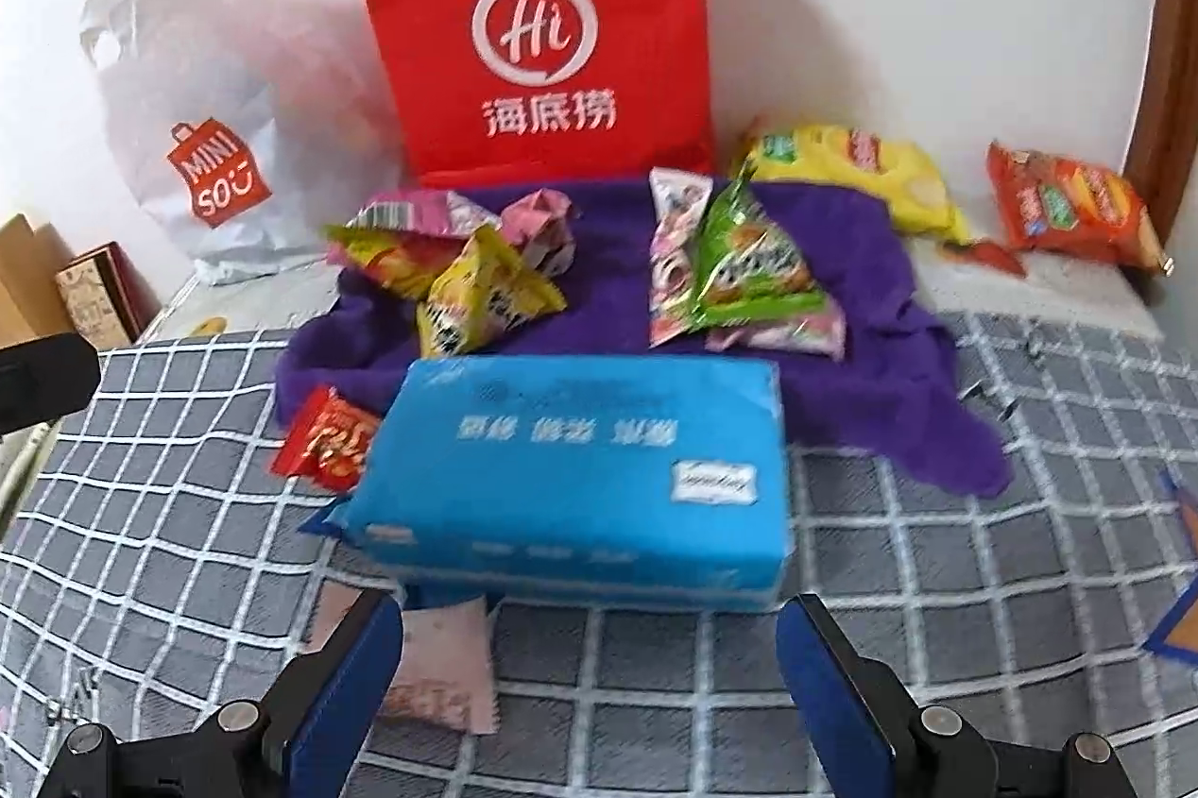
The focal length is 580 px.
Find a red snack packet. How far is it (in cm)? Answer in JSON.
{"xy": [329, 436], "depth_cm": 25.4}
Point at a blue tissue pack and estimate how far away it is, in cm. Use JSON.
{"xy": [549, 479], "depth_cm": 19.4}
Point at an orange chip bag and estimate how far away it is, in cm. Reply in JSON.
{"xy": [1063, 206], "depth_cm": 33.8}
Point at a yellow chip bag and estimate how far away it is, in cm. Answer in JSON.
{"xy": [486, 291], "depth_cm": 29.8}
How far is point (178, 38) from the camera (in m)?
0.249
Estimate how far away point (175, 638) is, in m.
0.224
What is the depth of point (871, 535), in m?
0.226
